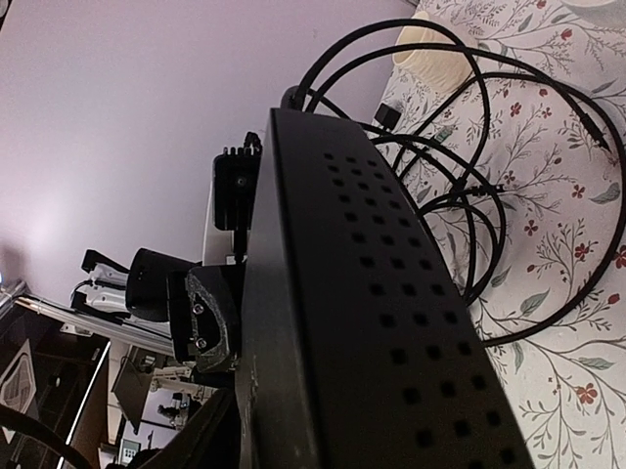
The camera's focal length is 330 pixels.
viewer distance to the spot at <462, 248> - 0.328 metres
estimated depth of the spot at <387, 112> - 0.550 metres
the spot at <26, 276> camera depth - 0.661 metres
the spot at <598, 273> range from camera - 0.174 metres
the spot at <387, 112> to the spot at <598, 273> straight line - 0.451 metres
